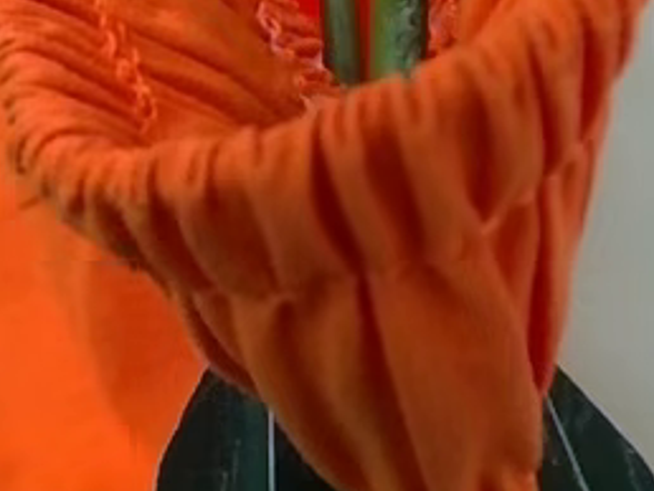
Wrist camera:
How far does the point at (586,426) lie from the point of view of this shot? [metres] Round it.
0.07 metres

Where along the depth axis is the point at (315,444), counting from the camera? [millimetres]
59 millimetres

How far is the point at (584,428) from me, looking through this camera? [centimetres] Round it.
7 centimetres

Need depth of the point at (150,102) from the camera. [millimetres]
71 millimetres

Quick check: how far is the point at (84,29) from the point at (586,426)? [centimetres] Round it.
5 centimetres

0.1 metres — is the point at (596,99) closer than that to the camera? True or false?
True

